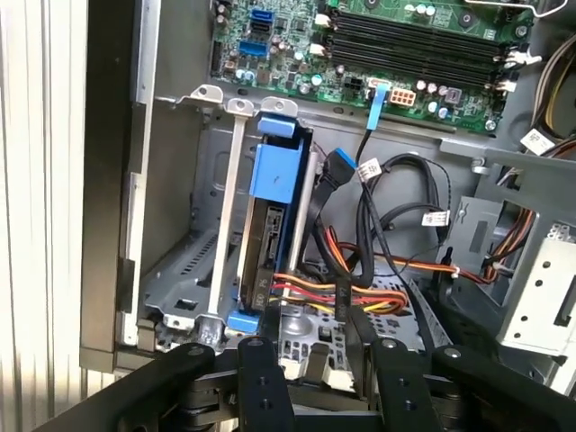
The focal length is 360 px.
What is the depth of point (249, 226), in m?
0.189
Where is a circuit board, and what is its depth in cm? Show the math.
Position in the image: (289, 53)
Endpoints: (215, 24), (508, 72)
Span in the image = sqrt((508 - 215)^2 + (72 - 24)^2) = 297 px
True span ≈ 23.5 cm
Depth = focal length * true span / span in the image = 360 * 23.5 / 297 = 28.5 cm
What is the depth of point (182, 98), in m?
0.168
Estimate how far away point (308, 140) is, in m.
0.178
